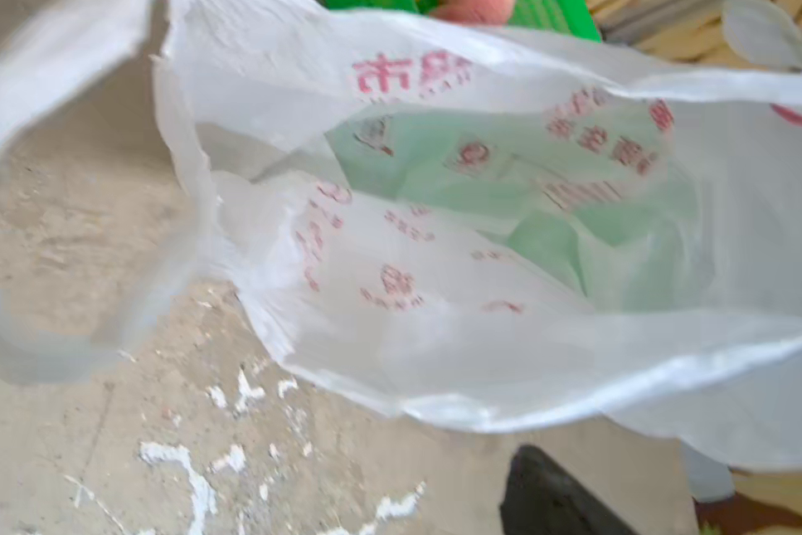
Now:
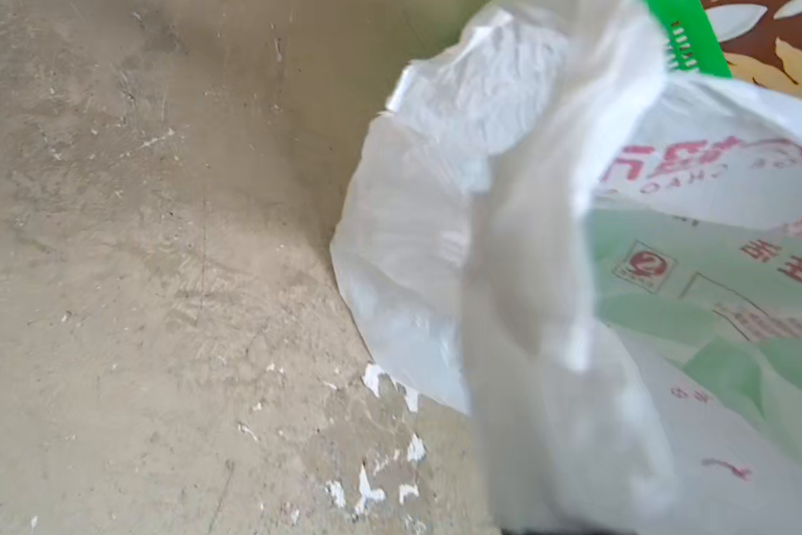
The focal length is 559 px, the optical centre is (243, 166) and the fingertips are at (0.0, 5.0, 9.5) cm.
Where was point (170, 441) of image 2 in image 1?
[47, 373]
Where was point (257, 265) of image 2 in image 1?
[123, 207]
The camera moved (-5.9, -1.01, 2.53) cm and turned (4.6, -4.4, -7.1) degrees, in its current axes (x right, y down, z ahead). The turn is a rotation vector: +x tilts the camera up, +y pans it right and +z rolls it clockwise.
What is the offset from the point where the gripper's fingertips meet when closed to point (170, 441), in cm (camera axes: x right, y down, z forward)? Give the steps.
Match in image 1: (47, 373)
Lens distortion: small
With the camera's turn undone = (47, 373) rotated by (-4.6, 4.4, 7.1) degrees = (62, 396)
Disparity in x = 62 - 170 = -108 px
Pixels from centre = 62 - 243 = -181 px
Depth = (focal length * move right - pixels from centre * move ahead) / disparity = (559 * (-5.9) - (-181) * 2.53) / (-108) = (-3298.1 - (-457.93)) / (-108) = -2840.17 / (-108) = 26.3 cm
Right of the camera: about -3.5 cm
Down from the camera: about 12.1 cm
Offset = (right, down, depth) - fingertips = (-3.5, 12.1, 26.3) - (0.0, 5.0, 9.5) = (-3.5, 7.1, 16.8) cm
Between the fingers? no
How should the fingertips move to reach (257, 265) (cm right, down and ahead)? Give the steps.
Match in image 1: (123, 207)
Lens distortion: small
With the camera's turn undone = (123, 207) rotated by (-4.6, 4.4, 7.1) degrees = (160, 239)
Disparity in x = 160 - 257 = -97 px
Pixels from centre = 160 - 243 = -83 px
Depth = (focal length * move right - pixels from centre * move ahead) / disparity = (559 * (-5.9) - (-83) * 2.53) / (-97) = (-3298.1 - (-209.99)) / (-97) = -3088.11 / (-97) = 31.8 cm
Right of the camera: about 0.8 cm
Down from the camera: about 5.3 cm
Offset = (right, down, depth) - fingertips = (0.8, 5.3, 31.8) - (0.0, 5.0, 9.5) = (0.8, 0.3, 22.3) cm
Between the fingers? no
